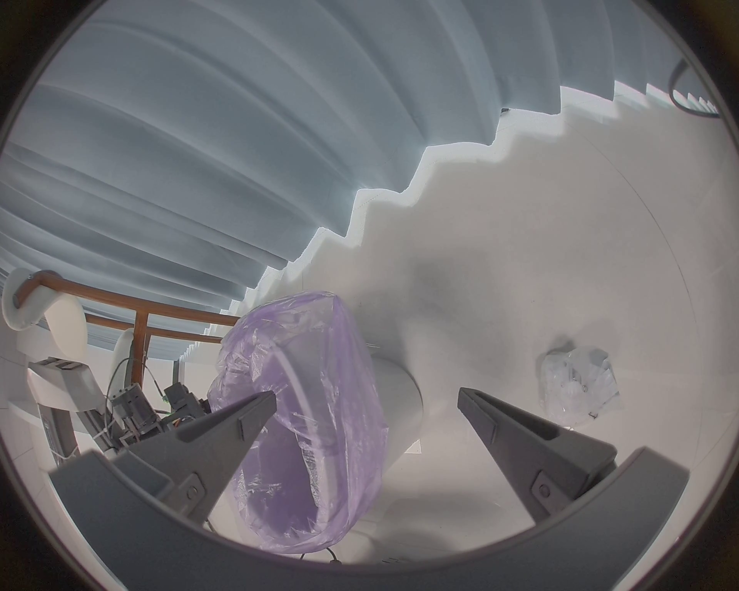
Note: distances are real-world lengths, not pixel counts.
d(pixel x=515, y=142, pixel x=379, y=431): 56 cm
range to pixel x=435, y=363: 31 cm
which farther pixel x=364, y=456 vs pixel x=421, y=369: pixel x=421, y=369
